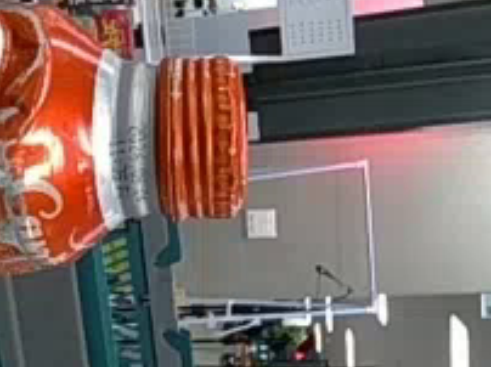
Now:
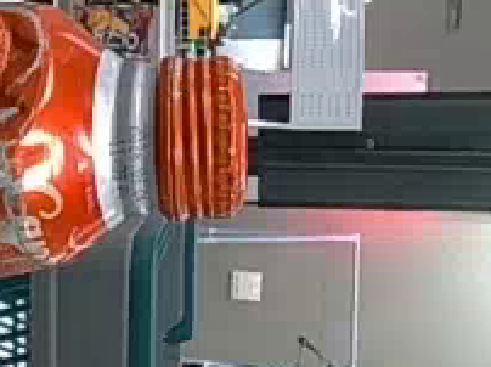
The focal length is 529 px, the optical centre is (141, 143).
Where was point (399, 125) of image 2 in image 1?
[393, 43]
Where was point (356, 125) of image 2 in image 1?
[348, 49]
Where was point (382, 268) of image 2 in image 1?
[394, 190]
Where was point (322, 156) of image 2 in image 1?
[316, 84]
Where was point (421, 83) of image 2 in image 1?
out of view
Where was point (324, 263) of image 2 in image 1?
[335, 192]
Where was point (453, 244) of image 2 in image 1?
[462, 158]
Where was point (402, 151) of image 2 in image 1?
[396, 69]
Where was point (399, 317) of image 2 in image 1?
[415, 235]
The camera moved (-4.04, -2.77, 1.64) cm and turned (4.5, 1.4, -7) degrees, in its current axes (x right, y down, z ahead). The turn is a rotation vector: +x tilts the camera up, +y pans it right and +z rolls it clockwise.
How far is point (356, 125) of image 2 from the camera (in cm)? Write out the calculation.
Match in image 1: (348, 49)
Lens distortion: small
Without the rotation = (348, 49) rotated by (-4.5, -1.4, 7) degrees = (339, 116)
Parallax in x = 339 - 356 = -17 px
Pixels from centre = 339 - 141 = 198 px
Depth = (focal length · move right - pixels from centre · move ahead) / parallax = (529 · (-4.04) - 198 · 1.64) / (-17) = (-2137.16 - 324.72) / (-17) = -2461.88 / (-17) = 144.8 cm
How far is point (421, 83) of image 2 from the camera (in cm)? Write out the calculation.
Match in image 1: out of view, so can't triangulate
Depth ≈ 205.8 cm
